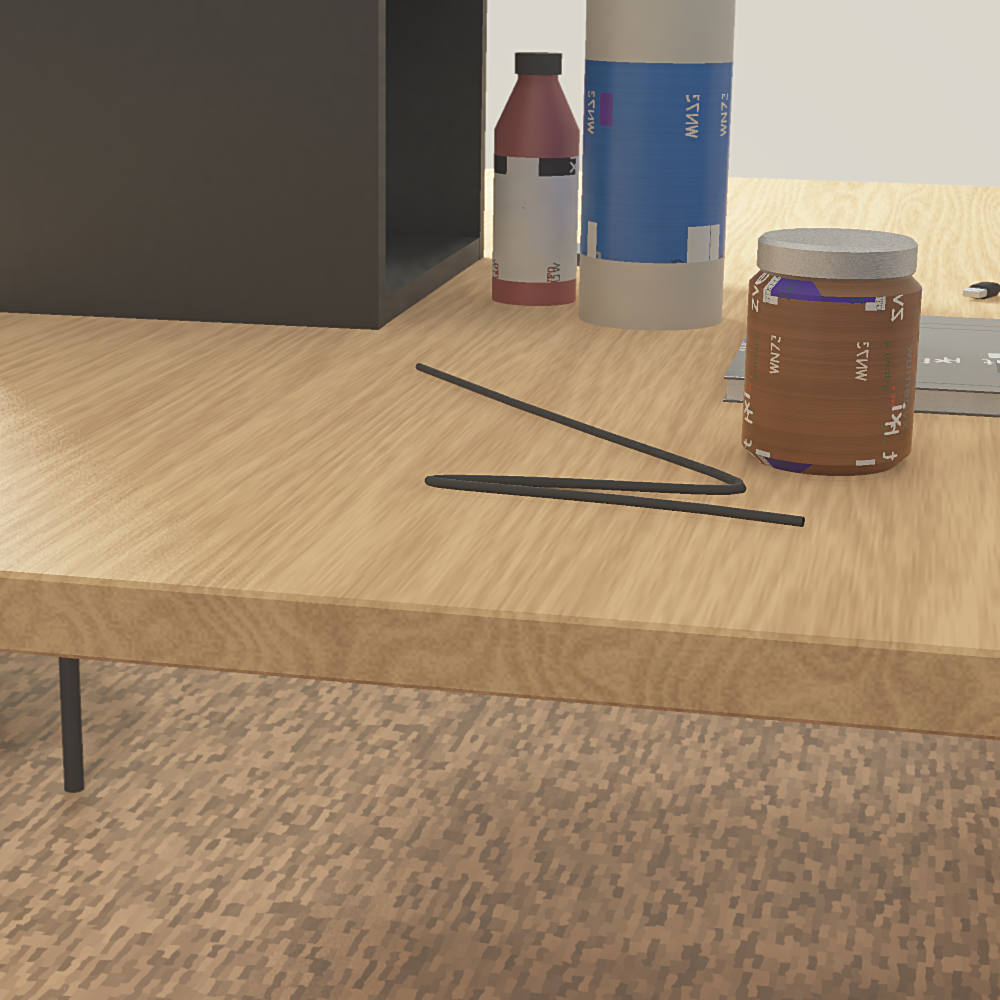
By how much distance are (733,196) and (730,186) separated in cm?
9.5

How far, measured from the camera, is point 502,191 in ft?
4.13

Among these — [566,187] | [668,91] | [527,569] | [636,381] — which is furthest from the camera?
[566,187]

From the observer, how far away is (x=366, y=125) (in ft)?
3.75

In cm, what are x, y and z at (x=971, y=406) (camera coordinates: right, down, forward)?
(22.8, -4.5, 96.6)

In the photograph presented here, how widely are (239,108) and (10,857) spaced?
166.0cm

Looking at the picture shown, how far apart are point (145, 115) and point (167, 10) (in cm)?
6.2

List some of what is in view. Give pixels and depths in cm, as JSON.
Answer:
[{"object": "jar", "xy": [831, 351], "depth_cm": 82.5}]

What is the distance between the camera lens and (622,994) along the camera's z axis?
2.26 m

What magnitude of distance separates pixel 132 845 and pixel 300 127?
65.41 inches

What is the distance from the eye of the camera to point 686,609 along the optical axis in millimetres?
663

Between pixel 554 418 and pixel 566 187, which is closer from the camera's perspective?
pixel 554 418

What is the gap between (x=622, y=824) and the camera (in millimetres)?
2716

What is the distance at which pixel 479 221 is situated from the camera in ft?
4.79

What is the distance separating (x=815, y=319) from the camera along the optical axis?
0.82 meters

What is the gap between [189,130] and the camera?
1164mm

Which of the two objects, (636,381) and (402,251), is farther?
(402,251)

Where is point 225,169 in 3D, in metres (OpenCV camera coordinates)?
(-0.160, -0.193, 1.166)
